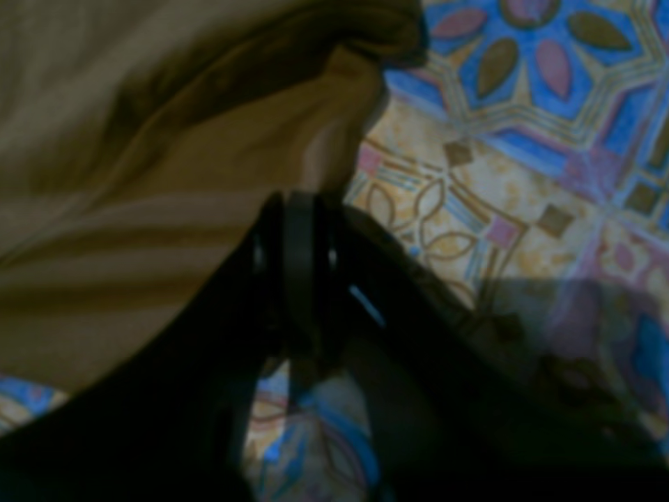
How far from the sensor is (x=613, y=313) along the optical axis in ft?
0.34

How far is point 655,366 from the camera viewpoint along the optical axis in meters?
0.10

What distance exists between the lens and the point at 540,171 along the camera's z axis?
0.345 ft

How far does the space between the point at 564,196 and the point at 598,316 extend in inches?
1.26

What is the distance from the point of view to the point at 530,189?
10.5cm

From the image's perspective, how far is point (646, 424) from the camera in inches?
4.02

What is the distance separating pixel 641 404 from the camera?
0.10m

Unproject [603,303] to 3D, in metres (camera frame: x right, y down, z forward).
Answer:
(0.069, 0.014, 0.103)

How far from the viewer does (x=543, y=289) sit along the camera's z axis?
0.10m

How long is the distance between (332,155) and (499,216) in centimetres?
4.7

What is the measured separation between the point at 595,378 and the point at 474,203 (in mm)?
54

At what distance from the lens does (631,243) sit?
10.1 centimetres

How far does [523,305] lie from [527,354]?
1.3 centimetres

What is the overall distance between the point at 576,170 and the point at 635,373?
54 mm

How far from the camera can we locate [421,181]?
0.11 metres

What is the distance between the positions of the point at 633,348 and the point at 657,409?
0.054ft

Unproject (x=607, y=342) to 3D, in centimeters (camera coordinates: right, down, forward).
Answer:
(7.0, 2.3, 10.2)

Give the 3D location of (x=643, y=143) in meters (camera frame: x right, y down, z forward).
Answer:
(0.076, -0.027, 0.099)
